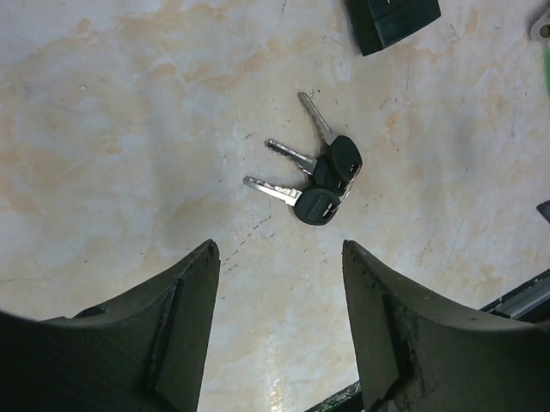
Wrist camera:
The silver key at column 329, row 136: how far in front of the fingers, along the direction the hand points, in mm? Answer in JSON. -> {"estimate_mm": 93}
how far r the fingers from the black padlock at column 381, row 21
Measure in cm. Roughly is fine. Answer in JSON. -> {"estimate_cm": 14}
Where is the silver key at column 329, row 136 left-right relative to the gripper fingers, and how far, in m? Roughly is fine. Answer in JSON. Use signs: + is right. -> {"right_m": 0.03}
